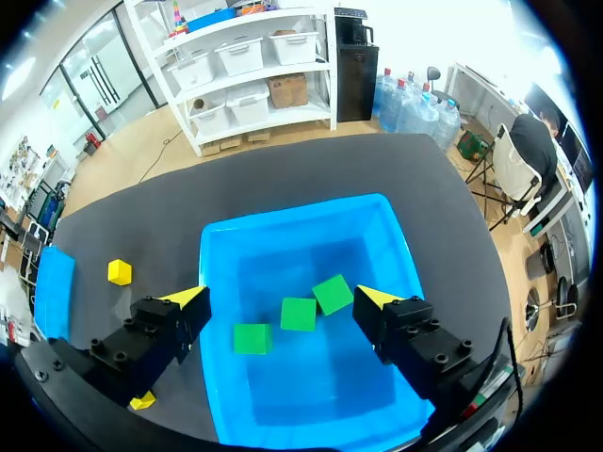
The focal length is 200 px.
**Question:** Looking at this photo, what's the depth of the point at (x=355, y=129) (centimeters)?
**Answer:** I'd say 138.3cm.

